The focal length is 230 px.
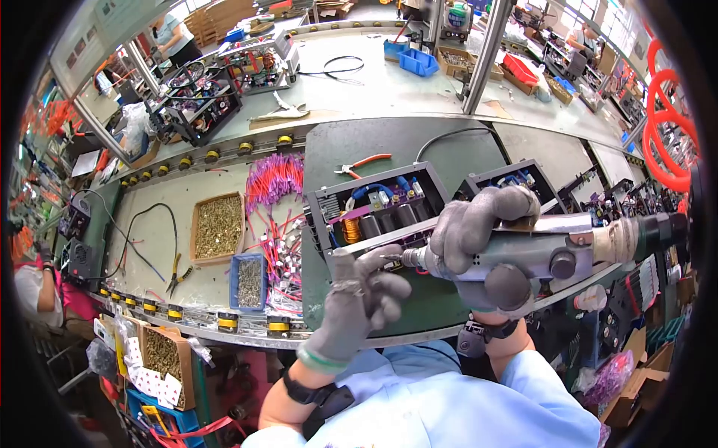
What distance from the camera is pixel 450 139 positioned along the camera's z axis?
24.20 inches

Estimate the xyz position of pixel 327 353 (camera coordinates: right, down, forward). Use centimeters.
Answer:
(-3.4, 15.8, 23.2)

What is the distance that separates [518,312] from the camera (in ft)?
0.399

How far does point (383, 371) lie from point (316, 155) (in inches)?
21.56

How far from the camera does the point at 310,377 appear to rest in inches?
9.55

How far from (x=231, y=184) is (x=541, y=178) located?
0.919m

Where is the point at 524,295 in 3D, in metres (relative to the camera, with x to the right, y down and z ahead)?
(0.110, 0.050, 0.113)

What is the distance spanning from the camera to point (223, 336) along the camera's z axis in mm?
425

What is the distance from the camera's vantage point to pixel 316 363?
23.5cm

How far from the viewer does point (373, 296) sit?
282mm

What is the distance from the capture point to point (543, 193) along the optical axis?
1.296 feet

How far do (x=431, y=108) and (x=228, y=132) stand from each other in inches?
28.13

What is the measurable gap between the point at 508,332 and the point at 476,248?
7.47 inches

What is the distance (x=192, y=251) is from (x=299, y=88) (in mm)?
700

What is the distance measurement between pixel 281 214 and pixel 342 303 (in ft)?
1.504

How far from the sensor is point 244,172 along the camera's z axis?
770mm

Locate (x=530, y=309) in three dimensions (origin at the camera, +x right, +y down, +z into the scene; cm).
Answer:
(12.5, 6.5, 11.9)

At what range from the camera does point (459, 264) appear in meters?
0.147
